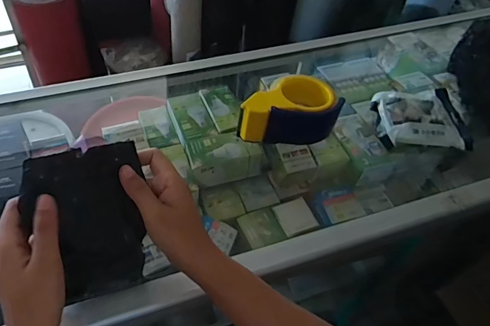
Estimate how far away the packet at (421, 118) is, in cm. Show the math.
Edge pixels: (374, 124), (466, 125)
Physical span: about 13.9 cm
Span in the image = sqrt((466 - 374)^2 + (125 - 124)^2) = 92 px
Focal length: about 390 px
Depth = focal length * physical span / span in the image = 390 * 13.9 / 92 = 58.9 cm
